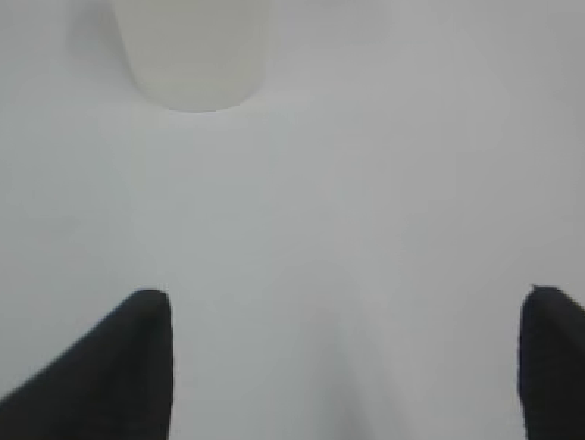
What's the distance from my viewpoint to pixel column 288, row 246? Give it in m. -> 0.235 meters
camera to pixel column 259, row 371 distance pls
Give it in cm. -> 20.7 centimeters
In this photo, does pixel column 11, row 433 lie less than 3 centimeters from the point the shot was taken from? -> no
